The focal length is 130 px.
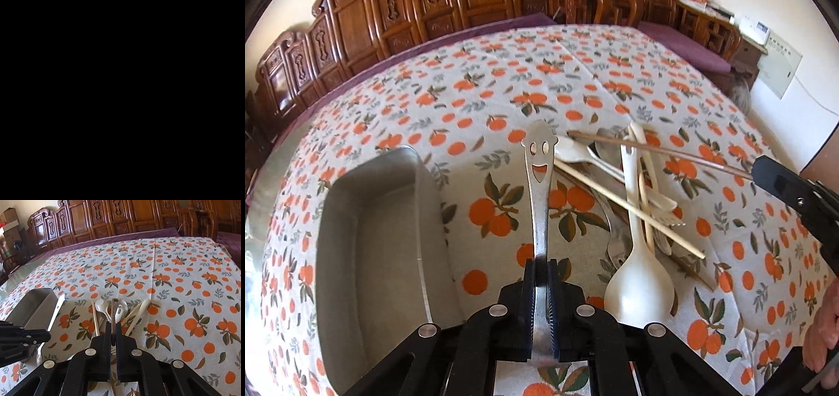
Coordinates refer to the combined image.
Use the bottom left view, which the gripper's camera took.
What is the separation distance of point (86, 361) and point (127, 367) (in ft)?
0.080

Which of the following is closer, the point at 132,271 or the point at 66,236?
the point at 132,271

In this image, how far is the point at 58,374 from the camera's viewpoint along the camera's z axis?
6.3 cm

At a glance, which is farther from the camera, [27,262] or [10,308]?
[27,262]

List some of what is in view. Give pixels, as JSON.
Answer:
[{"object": "dark chopstick", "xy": [113, 315]}]

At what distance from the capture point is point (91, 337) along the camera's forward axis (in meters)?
0.241

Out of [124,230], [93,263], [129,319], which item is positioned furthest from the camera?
[124,230]

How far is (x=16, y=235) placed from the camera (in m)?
1.430

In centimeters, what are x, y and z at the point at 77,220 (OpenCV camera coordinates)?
(-47.0, -86.8, 125.1)

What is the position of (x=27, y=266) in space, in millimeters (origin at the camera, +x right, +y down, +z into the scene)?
(-727, -244, 835)

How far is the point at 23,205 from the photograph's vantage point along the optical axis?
1.252 m

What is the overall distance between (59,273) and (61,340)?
0.352 meters

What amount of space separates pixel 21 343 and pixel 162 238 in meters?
0.654

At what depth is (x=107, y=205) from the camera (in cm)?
108.9

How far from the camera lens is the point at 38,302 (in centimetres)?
37.1

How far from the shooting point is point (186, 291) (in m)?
0.279

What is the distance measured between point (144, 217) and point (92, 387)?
1.284 metres

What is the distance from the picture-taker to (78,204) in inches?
45.14
